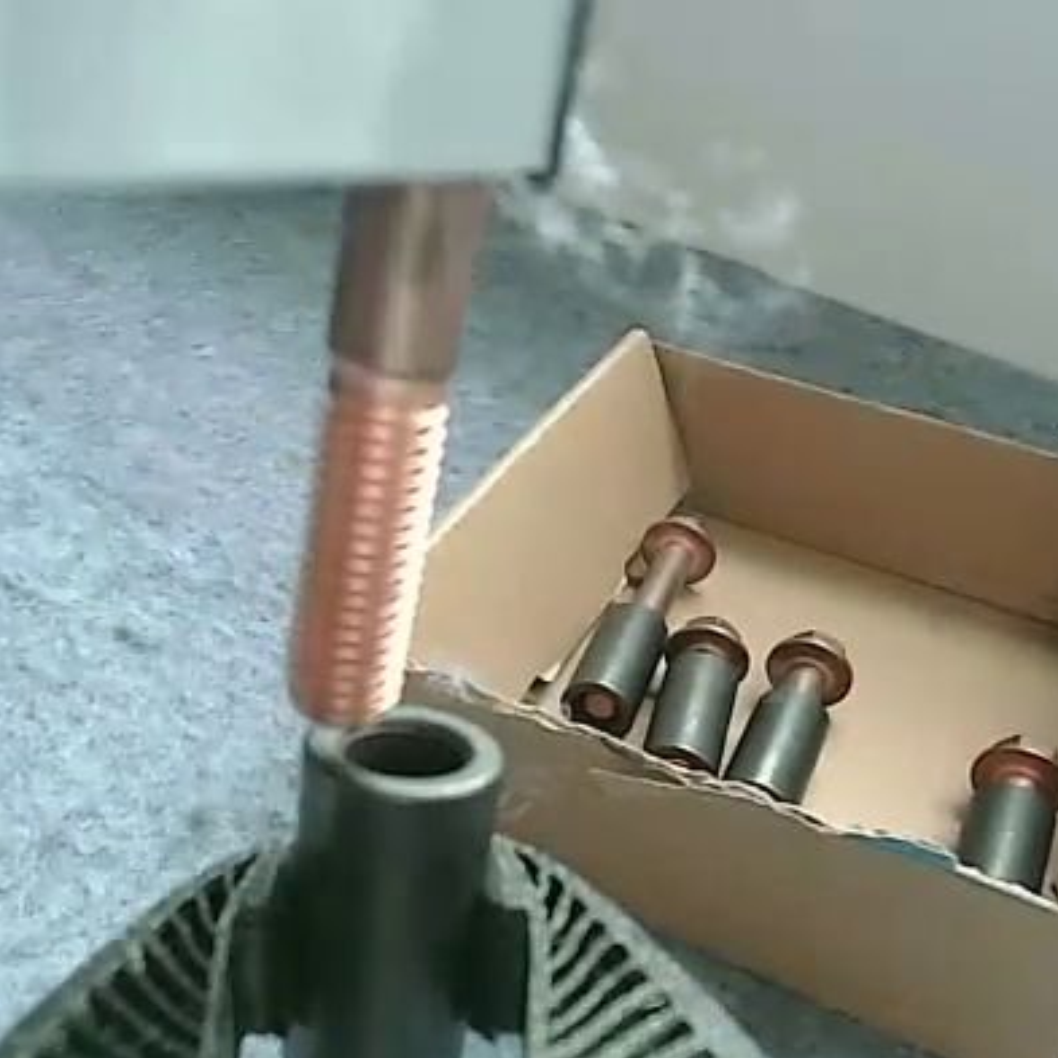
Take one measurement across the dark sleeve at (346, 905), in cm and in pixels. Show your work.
True size ≈ 1.9 cm
Opposite edges: (272, 899), (476, 917)
Size in pixels = √((476 - 272)² + (917 - 899)²) = 205 px
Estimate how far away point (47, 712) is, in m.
0.291
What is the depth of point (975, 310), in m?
0.454
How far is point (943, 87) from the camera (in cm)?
42.7
